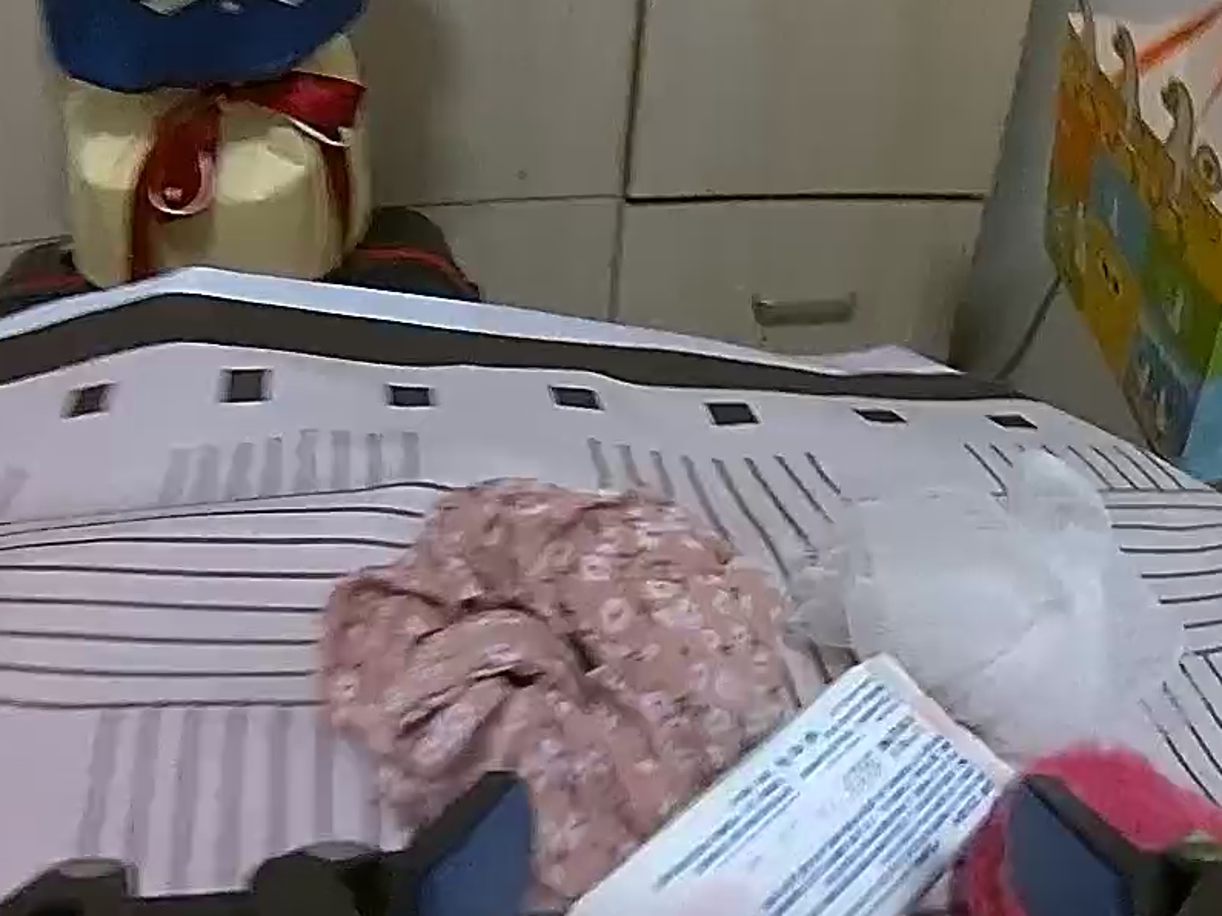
[request] How wide is the pink floral cloth, so I know how far to open the claw (mm)? Roughly is fine. Spell it out.
[reply] eighty-four millimetres
[request] Which object has the greater depth, the white tissue pack located at 761,893 or the pink floral cloth?
[reply] the pink floral cloth
[request] Give the 3D distance separating the pink floral cloth located at 574,643 and the white tissue pack located at 761,893. Answer in mm. Roughly is fine. Spell it out.
[reply] sixty-four millimetres
